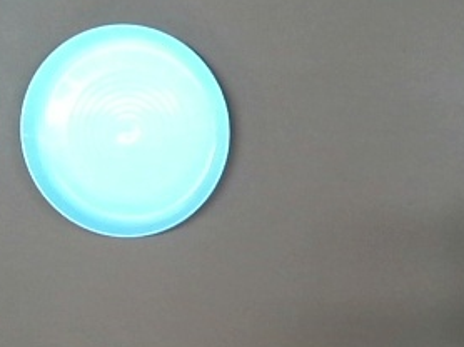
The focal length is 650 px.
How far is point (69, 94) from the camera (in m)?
0.576
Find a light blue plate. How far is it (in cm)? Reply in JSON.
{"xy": [126, 130], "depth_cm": 58.1}
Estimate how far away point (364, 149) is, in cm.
58.7
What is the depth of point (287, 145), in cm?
58.7
